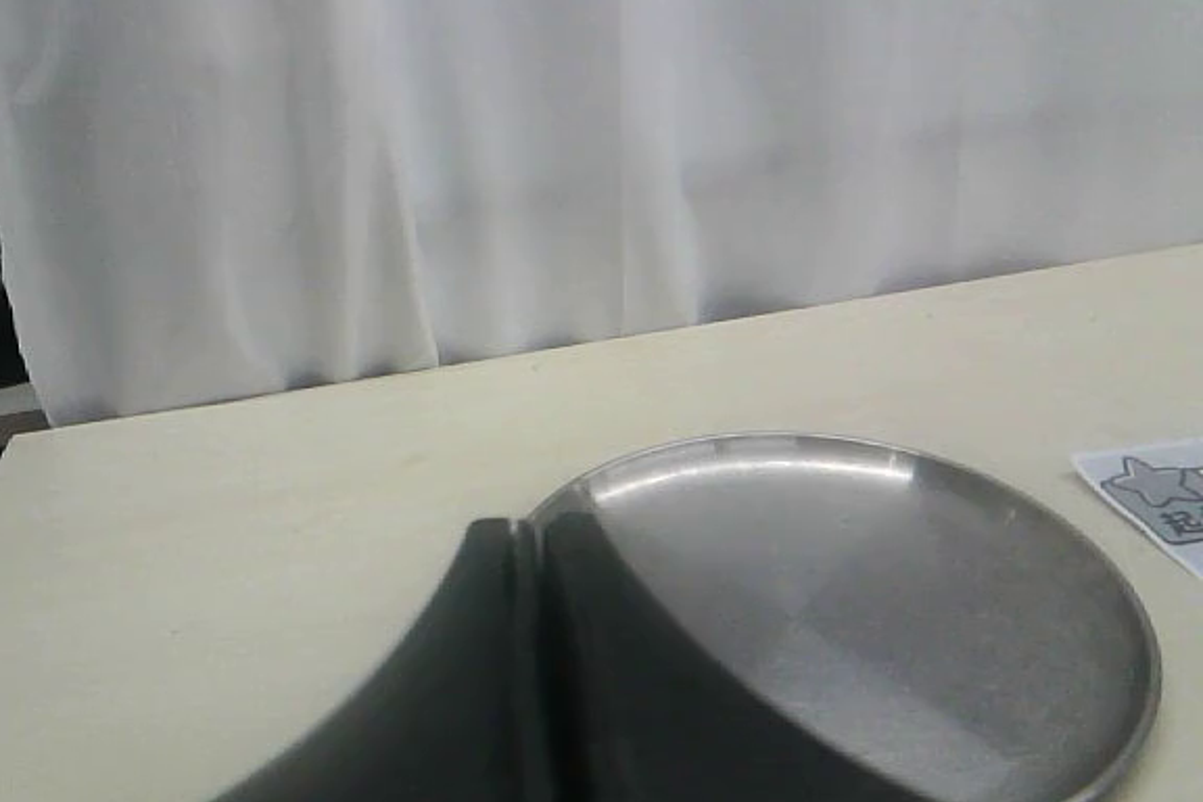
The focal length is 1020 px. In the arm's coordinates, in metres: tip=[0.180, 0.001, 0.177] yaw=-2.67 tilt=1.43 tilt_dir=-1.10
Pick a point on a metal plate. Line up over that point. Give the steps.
Metal plate: at (1036, 746)
Where the gripper would land: below the picture
Error right in the picture ~ 0.160 m
Error up in the picture ~ 0.156 m
Picture right, in the arm's axes = (cos(yaw), sin(yaw)) = (cos(-2.67), sin(-2.67)) = (-0.891, -0.454)
Picture up, in the arm's axes = (-sin(yaw), cos(yaw)) = (0.454, -0.891)
Move = error right * picture right + error up * picture up = 0.160 * (-0.891, -0.454) + 0.156 * (0.454, -0.891) = (-0.072, -0.212) m
New position = tip + move = (0.180, 0.001) + (-0.072, -0.212) = (0.108, -0.211) m
Distance to move = sqrt((-0.072)**2 + (-0.212)**2) = 0.224 m
Lined up before the move (within 0.02 m)? 0.224 >= 0.02, so no
